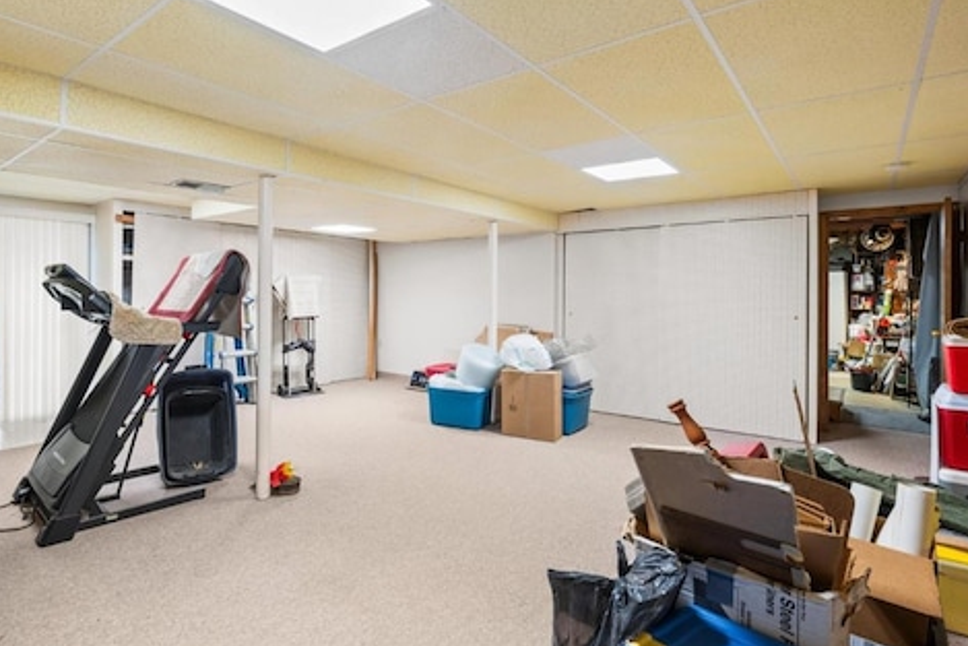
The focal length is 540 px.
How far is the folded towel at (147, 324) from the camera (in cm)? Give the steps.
Edges: (110, 313), (182, 340)
Physical span ≈ 39.9 cm
Apparent span = √((182 - 110)² + (340 - 313)²) = 77 px
Distance from the camera = focal length · physical span / apparent span = 540 · 39.9 / 77 = 279.8 cm
